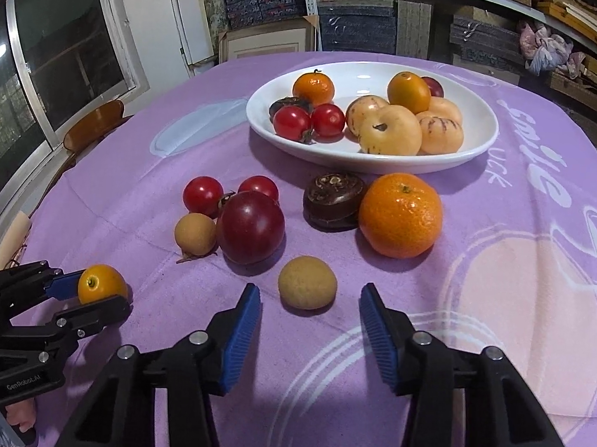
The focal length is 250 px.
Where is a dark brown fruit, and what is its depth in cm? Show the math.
Location: (332, 198)
Endpoints: (325, 231), (340, 172)
Size in pixels = sqrt((340 - 325)^2 + (231 - 172)^2) = 61 px
Real size: about 3.9 cm
Depth = focal length * real size / size in pixels = 250 * 3.9 / 61 = 16.0 cm
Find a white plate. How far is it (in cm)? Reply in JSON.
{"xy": [355, 79], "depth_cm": 29.9}
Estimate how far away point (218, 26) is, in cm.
114.4
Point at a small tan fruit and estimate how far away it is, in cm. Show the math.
Location: (307, 282)
Endpoints: (278, 283), (337, 283)
Size in pixels = 337 - 278 = 59 px
Real size: about 2.8 cm
Depth = focal length * real size / size in pixels = 250 * 2.8 / 59 = 11.9 cm
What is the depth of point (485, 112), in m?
0.193
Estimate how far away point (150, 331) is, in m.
0.124
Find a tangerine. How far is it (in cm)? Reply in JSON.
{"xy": [401, 213], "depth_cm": 11.6}
